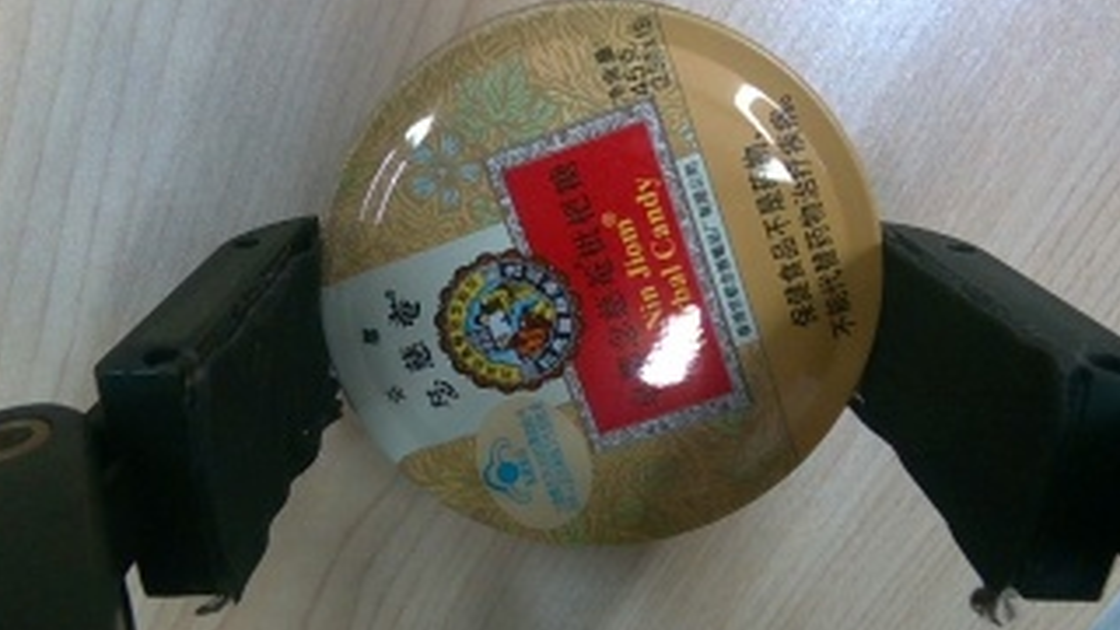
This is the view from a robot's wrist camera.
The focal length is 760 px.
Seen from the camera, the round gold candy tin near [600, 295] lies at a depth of 9 centimetres.
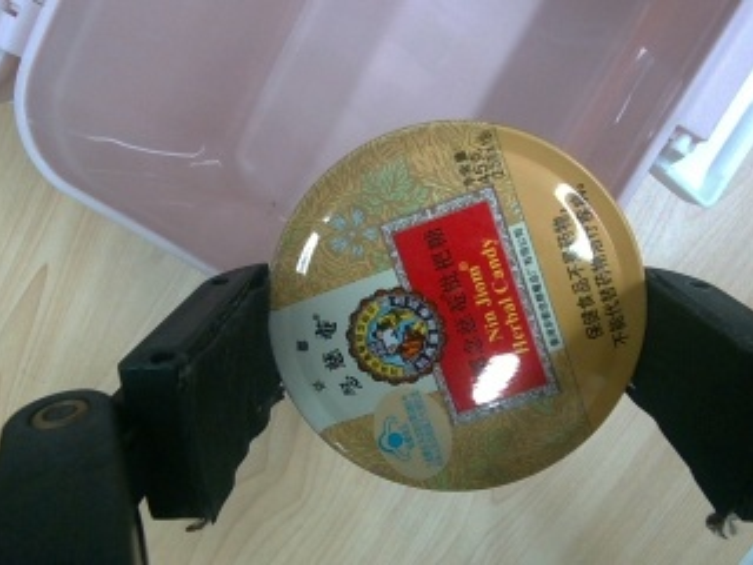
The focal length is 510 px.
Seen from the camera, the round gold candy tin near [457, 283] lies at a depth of 9 centimetres.
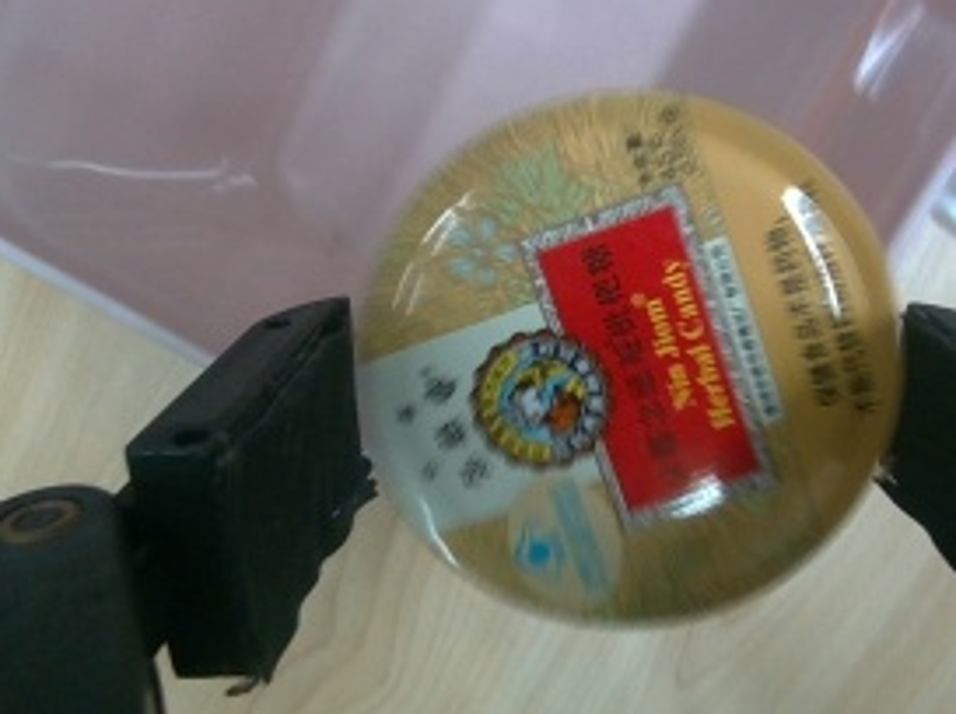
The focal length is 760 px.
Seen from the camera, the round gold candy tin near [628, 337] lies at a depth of 9 centimetres.
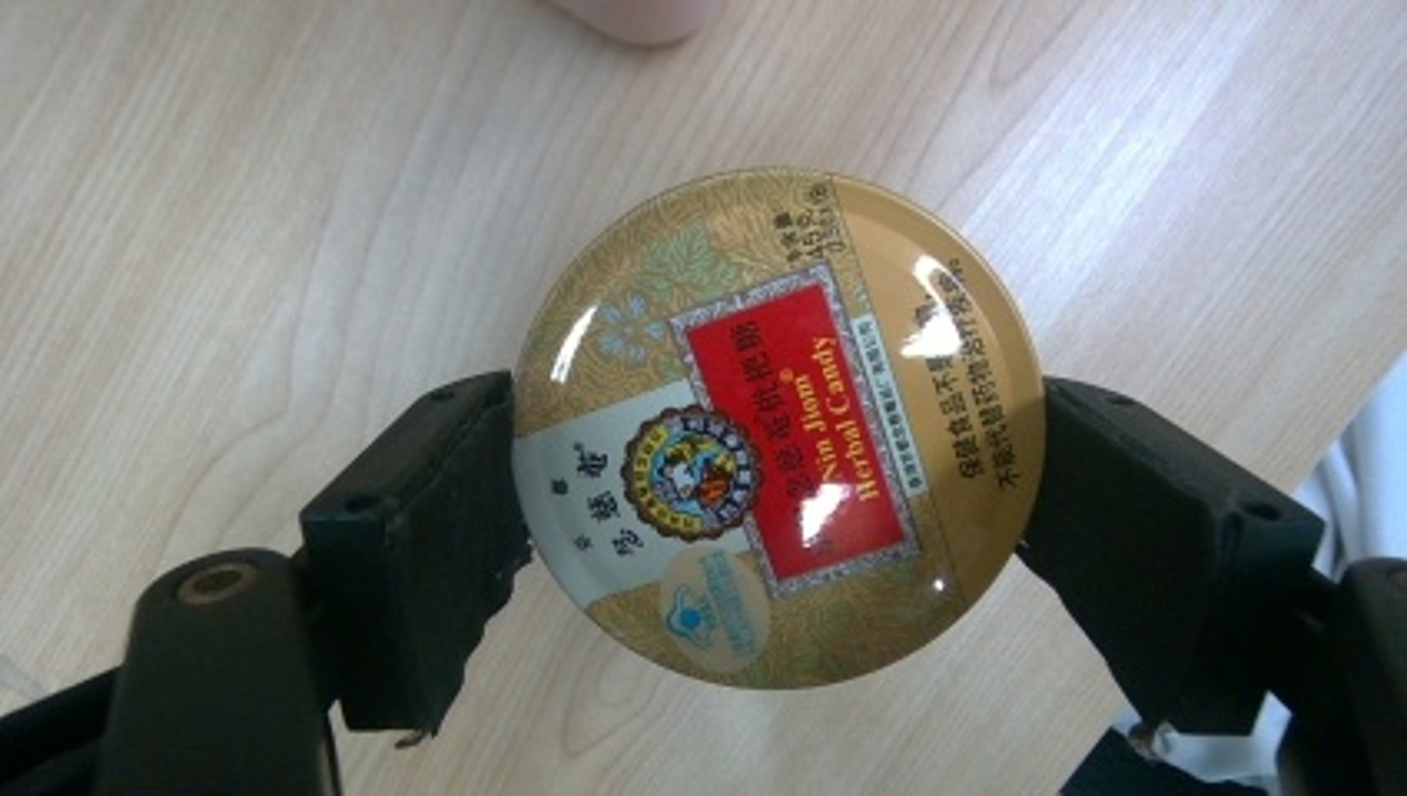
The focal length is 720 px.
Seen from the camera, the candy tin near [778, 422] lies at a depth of 9 centimetres.
